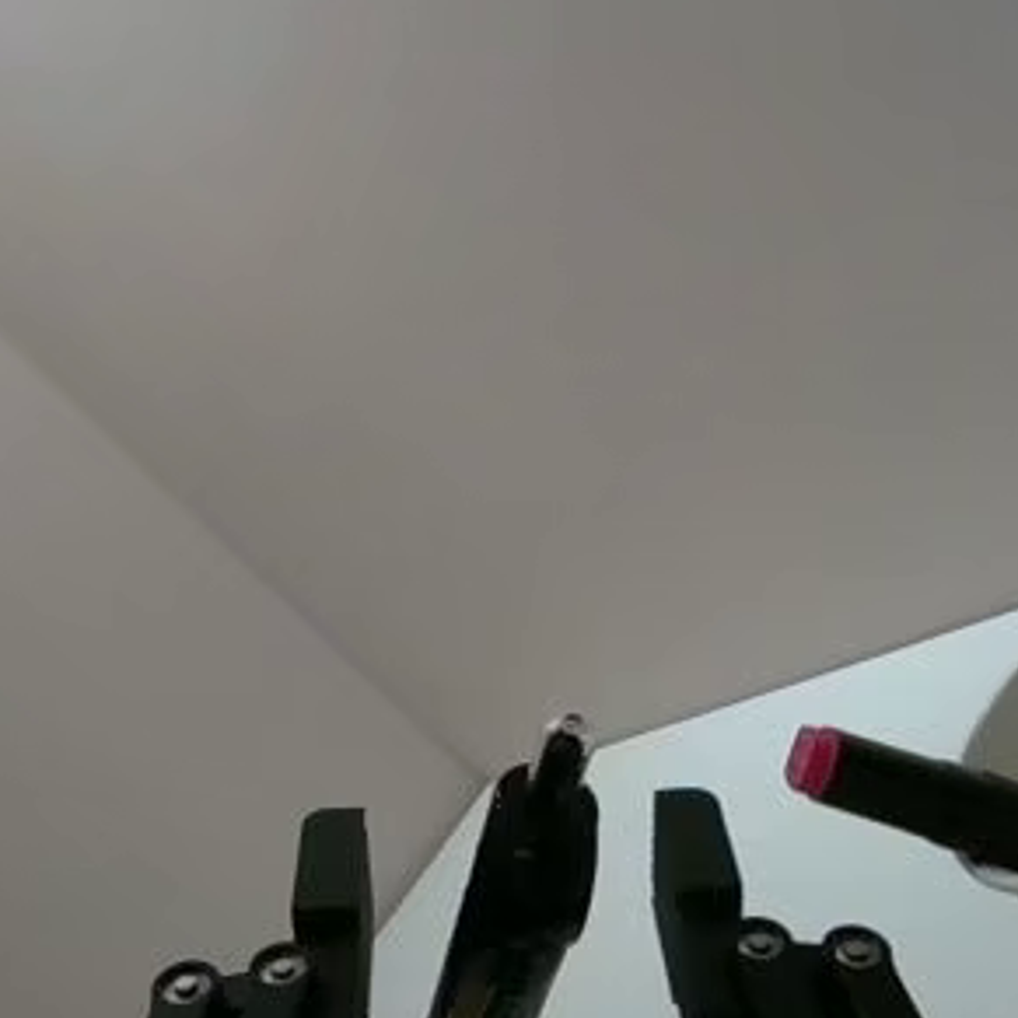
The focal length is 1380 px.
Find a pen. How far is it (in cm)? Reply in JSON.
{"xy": [509, 953], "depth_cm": 16.0}
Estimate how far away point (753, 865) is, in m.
0.575
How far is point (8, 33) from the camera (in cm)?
68.5
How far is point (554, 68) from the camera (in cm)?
52.3
